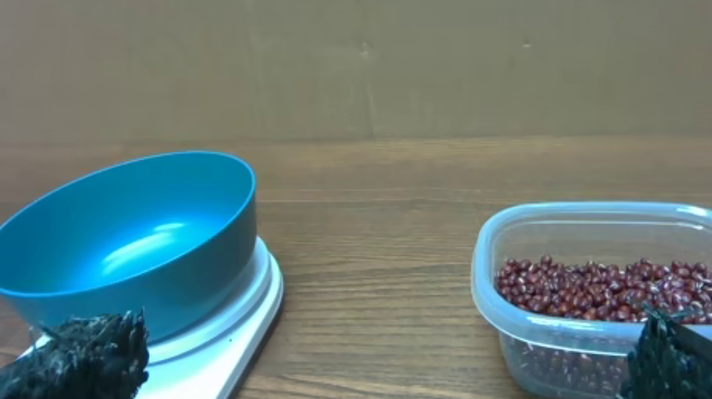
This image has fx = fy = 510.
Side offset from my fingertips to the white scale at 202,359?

Roughly 120 mm left for the white scale at 202,359.

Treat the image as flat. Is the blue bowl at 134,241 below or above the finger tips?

The blue bowl at 134,241 appears above the finger tips in the image.

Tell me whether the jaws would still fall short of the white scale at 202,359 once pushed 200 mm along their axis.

nope

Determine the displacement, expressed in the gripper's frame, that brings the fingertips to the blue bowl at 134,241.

In gripper coordinates, the offset from the fingertips to the blue bowl at 134,241 is 207 mm left, 155 mm down and 259 mm forward.

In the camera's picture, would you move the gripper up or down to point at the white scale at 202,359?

It's down.

